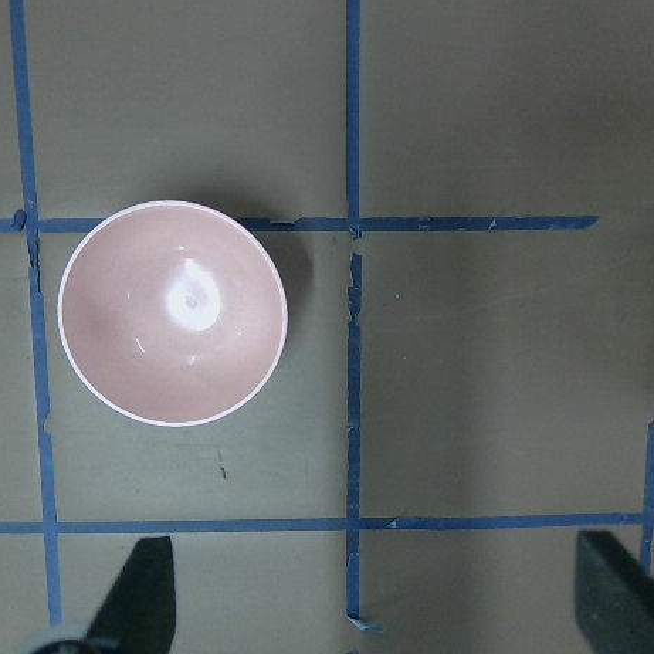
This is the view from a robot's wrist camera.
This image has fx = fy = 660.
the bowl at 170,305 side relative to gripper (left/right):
left
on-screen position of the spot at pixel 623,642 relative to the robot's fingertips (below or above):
below
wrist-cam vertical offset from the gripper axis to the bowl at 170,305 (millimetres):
up by 30
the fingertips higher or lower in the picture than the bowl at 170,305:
lower
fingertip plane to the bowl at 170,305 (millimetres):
336
